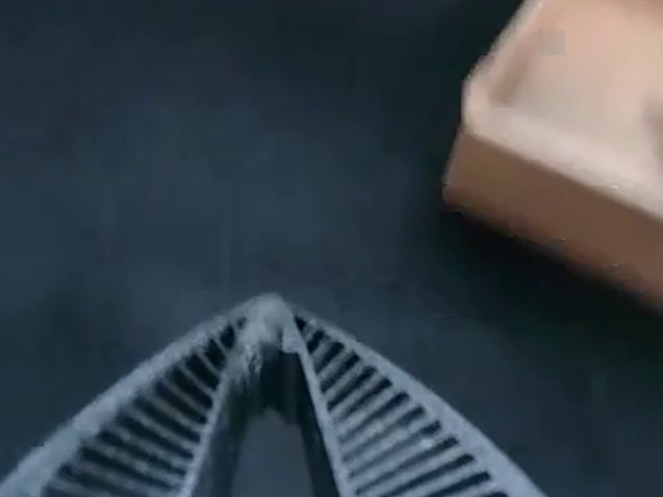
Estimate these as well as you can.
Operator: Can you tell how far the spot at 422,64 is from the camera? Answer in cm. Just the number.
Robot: 27.9
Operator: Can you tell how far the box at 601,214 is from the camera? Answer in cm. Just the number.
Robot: 21.3
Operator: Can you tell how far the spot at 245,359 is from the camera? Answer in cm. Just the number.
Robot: 11.3
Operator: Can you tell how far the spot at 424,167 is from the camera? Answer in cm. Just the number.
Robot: 25.2
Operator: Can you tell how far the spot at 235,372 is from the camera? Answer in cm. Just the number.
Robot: 10.9
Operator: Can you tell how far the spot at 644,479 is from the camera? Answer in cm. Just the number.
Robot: 19.7
